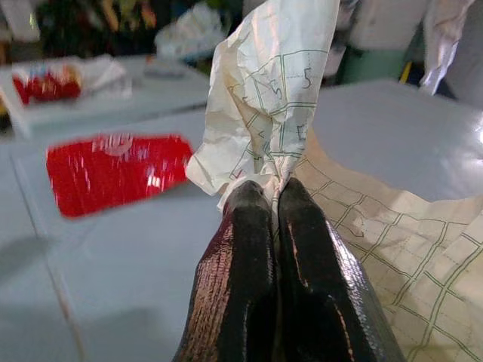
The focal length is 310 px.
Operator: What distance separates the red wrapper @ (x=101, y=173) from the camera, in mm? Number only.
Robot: 239
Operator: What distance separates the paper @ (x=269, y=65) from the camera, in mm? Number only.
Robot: 104
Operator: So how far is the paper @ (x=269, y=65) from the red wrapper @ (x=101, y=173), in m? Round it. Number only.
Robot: 0.18
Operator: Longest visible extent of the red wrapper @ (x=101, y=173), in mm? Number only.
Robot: 107
